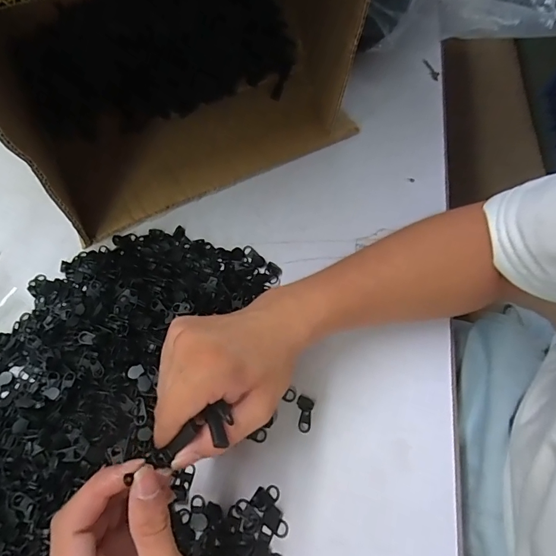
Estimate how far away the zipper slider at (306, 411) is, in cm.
31.8
